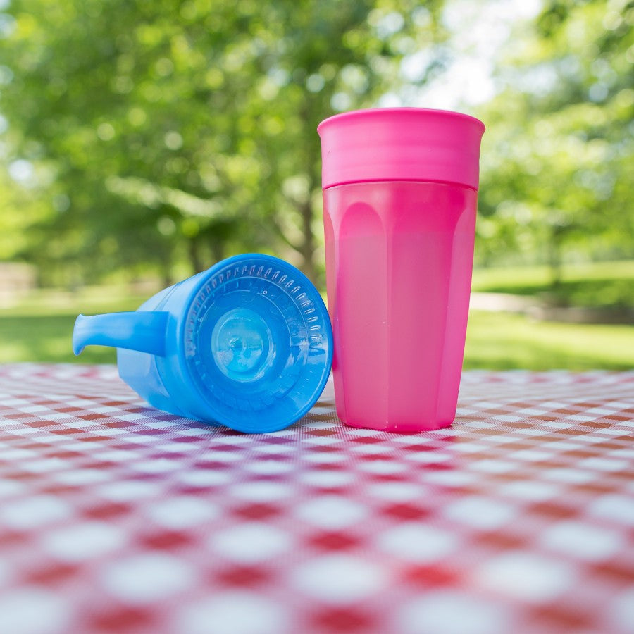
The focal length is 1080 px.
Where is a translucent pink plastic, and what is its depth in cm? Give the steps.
Position in the image: (400, 272)
Edge pixels: (394, 430), (406, 111)
Size in the image = √((406 − 394)² + (430 − 111)²) = 319 px
Physical size ≈ 15.6 cm
Depth = focal length × physical size / size in the image = 1080 × 15.6 / 319 = 52.8 cm
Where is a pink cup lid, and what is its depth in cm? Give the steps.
Position in the image: (400, 146)
Edge pixels: (321, 147), (479, 146)
Size in the image = √((479 − 321)² + (147 − 146)²) = 158 px
Physical size ≈ 7.6 cm
Depth = focal length × physical size / size in the image = 1080 × 7.6 / 158 = 51.9 cm
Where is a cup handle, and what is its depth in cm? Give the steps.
Position in the image: (122, 331)
Edge pixels: (72, 332), (165, 330)
Size in the image = √((165 − 72)² + (332 − 330)²) = 93 px
Physical size ≈ 4.3 cm
Depth = focal length × physical size / size in the image = 1080 × 4.3 / 93 = 49.9 cm
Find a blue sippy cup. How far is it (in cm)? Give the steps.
Position in the image: (225, 344)
Edge pixels: (72, 346), (330, 344)
Size in the image = √((330 − 72)² + (346 − 344)²) = 258 px
Physical size ≈ 12.6 cm
Depth = focal length × physical size / size in the image = 1080 × 12.6 / 258 = 52.7 cm
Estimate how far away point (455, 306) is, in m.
0.538
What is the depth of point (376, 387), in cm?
53.4
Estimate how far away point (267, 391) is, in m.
0.537
